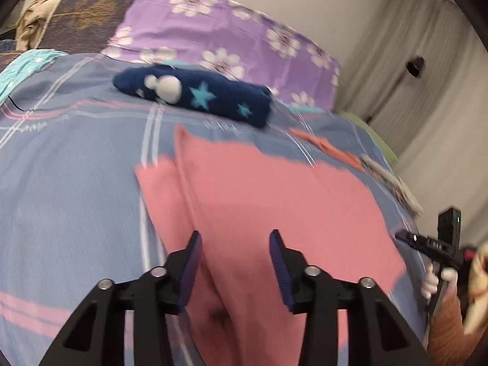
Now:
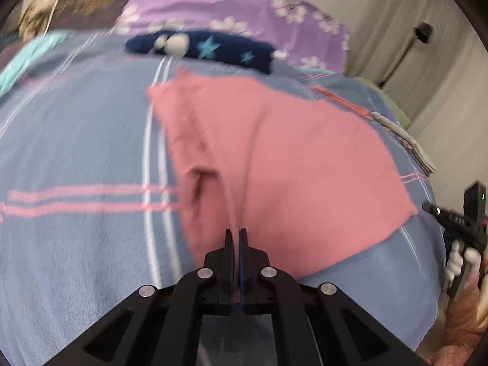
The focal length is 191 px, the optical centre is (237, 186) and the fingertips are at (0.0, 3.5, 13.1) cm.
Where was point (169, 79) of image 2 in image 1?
[161, 147]
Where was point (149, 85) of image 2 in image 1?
[138, 153]
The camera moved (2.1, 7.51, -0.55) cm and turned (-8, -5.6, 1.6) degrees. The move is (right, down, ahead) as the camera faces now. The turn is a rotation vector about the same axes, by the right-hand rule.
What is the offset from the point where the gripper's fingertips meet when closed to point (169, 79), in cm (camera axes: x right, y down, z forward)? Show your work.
Same point in image 1: (161, 147)
Lens distortion: too large to triangulate
Depth by eye: about 23.0 cm
Right of the camera: about -9.8 cm
Down from the camera: about -15.3 cm
Offset = (right, down, depth) - fingertips = (-9.8, -15.3, 23.0) - (0.0, 3.5, 13.1) = (-9.8, -18.8, 9.9) cm
If I closed now, would that point be between the fingertips? no
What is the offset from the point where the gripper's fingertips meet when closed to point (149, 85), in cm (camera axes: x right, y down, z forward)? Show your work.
Same point in image 1: (138, 153)
Lens distortion: too large to triangulate
Depth by eye: about 20.8 cm
Right of the camera: about -11.7 cm
Down from the camera: about -13.5 cm
Offset = (right, down, depth) - fingertips = (-11.7, -13.5, 20.8) - (0.0, 3.5, 13.1) = (-11.7, -17.0, 7.7) cm
If I closed now, would that point be between the fingertips? no
